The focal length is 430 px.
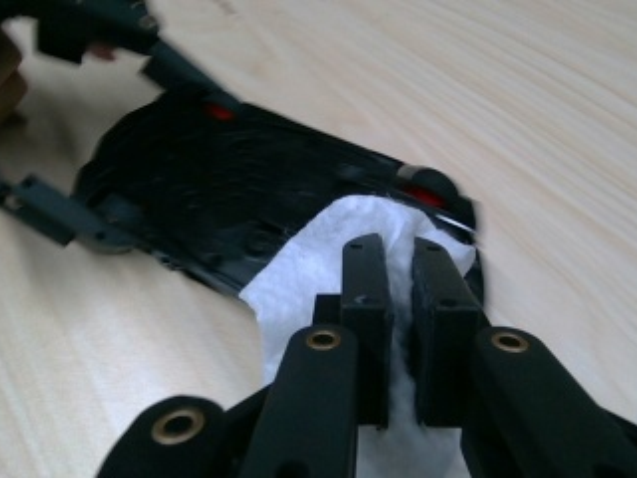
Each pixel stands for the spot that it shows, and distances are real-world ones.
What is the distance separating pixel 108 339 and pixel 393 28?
0.23 m

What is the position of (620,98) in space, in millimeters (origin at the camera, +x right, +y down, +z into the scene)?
(152, -71, 206)

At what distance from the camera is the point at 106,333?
159 mm

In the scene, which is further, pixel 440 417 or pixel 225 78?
pixel 225 78

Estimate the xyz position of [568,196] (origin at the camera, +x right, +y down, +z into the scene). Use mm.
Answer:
(105, -18, 175)

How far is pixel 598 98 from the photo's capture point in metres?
0.21

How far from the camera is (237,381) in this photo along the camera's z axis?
144mm

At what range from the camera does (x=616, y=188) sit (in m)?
0.17

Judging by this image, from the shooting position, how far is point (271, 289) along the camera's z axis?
0.306 feet

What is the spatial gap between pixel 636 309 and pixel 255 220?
13.5 cm

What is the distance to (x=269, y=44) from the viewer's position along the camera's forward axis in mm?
258

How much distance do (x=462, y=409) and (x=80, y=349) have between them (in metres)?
0.14

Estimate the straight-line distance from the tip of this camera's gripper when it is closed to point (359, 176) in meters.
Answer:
0.05

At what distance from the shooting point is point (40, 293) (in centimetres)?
17.1

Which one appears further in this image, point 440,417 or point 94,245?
point 94,245

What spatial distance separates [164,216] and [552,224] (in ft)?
0.48

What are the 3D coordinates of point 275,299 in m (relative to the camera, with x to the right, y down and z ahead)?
(-0.009, 0.013, 0.092)

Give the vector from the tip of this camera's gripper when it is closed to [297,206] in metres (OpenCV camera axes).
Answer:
(-0.023, -0.017, 0.030)

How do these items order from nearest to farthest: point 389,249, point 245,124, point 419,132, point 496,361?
point 496,361 → point 389,249 → point 245,124 → point 419,132

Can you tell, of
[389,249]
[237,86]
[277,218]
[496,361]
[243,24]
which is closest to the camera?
[496,361]

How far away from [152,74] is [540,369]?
187 millimetres

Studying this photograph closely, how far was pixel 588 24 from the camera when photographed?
9.65 inches

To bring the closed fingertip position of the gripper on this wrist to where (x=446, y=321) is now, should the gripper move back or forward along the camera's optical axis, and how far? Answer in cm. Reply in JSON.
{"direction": "back", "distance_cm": 4.3}

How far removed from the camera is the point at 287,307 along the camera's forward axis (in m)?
0.09

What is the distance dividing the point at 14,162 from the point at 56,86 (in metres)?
0.06

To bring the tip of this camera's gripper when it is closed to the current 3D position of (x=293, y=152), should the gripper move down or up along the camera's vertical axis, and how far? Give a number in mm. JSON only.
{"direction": "up", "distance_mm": 37}

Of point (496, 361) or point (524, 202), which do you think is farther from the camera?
point (524, 202)
